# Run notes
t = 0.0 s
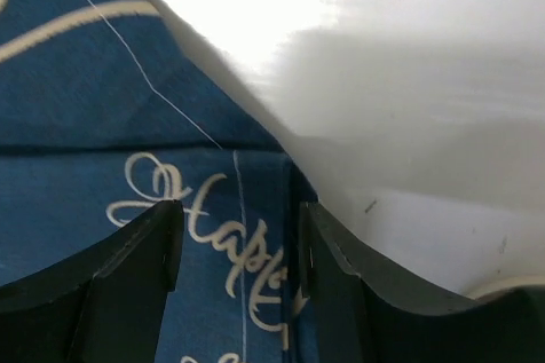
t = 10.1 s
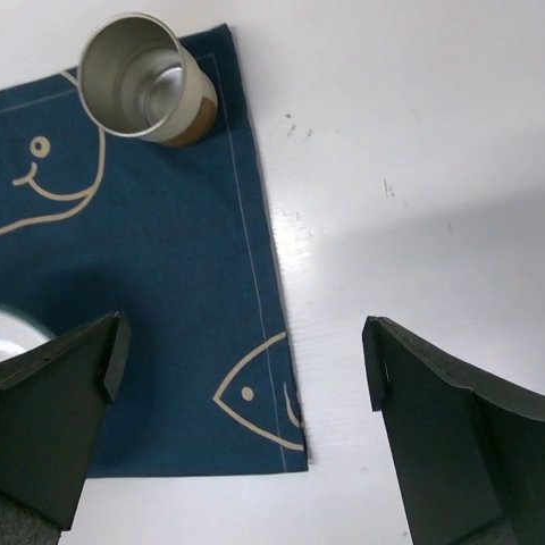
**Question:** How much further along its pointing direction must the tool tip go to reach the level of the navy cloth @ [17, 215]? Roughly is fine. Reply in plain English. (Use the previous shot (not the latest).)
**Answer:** About 0.02 m.

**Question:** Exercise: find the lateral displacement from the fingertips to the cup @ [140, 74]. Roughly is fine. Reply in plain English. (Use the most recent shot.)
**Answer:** 0.09 m to the left, roughly.

